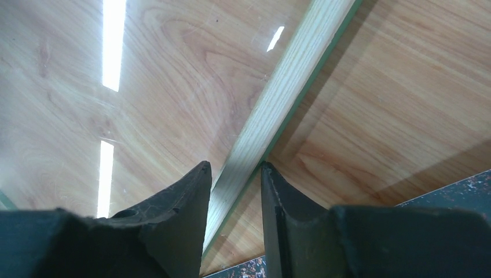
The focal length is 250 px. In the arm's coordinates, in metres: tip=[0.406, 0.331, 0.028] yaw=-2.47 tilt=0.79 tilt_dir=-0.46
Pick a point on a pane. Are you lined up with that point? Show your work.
Pane: at (134, 79)
Going straight down, the gripper lands at: (233, 167)
Error right in the picture ≈ -0.084 m
Error up in the picture ≈ 0.054 m
Picture right, in the arm's axes = (cos(yaw), sin(yaw)) = (cos(-2.47), sin(-2.47)) = (-0.783, -0.622)
Picture up, in the arm's axes = (-sin(yaw), cos(yaw)) = (0.622, -0.783)
Move = error right × picture right + error up × picture up = -0.084 × (-0.783, -0.622) + 0.054 × (0.622, -0.783) = (0.099, 0.010) m
Target = tip + move = (0.406, 0.331) + (0.099, 0.010) = (0.505, 0.341) m
Distance to move = √(0.099² + 0.010²) = 0.100 m
Lined up (within 0.02 m)? 0.100 ≥ 0.02, so no
